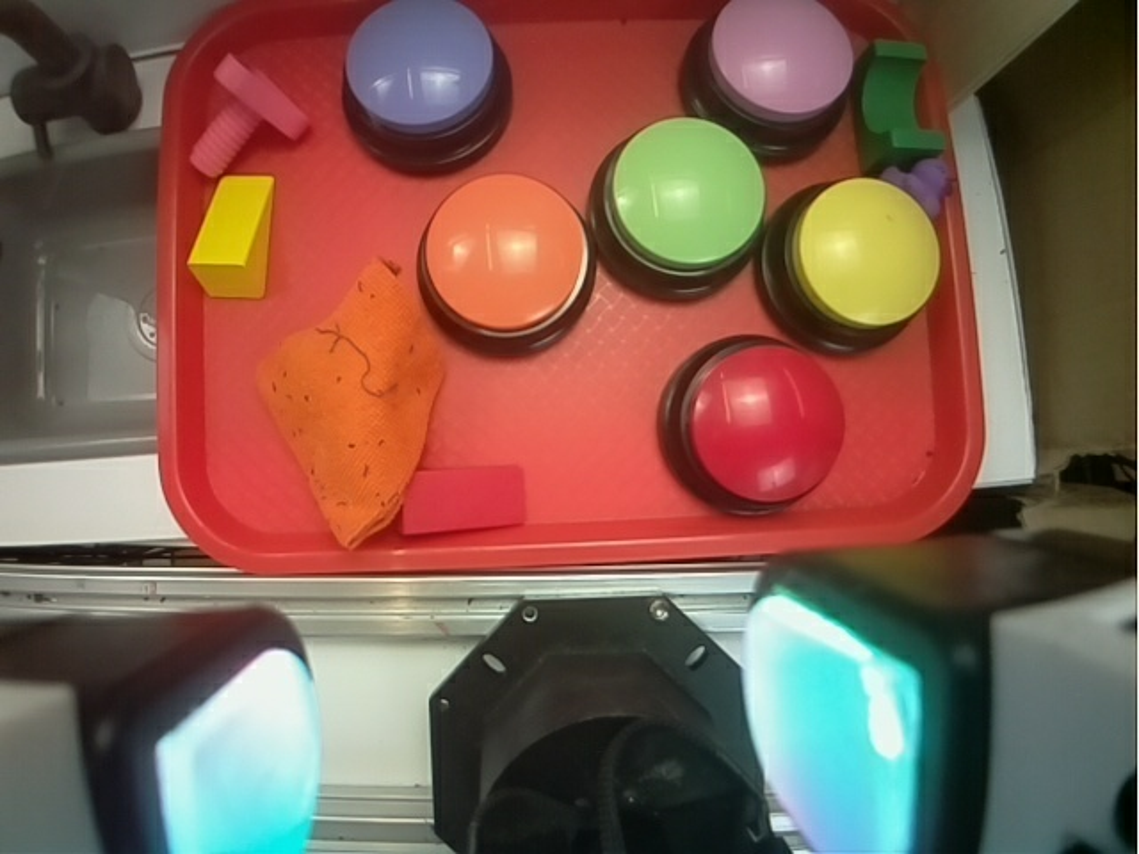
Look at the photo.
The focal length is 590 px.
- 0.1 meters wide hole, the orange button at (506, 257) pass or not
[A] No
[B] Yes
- B
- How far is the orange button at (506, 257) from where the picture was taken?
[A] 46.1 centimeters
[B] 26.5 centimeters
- B
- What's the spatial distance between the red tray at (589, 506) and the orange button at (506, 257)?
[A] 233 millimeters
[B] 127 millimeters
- B
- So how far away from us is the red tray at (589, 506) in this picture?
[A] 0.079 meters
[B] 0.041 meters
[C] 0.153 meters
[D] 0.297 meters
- D
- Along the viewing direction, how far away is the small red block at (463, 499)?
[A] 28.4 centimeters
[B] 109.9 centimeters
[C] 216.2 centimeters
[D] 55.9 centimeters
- A
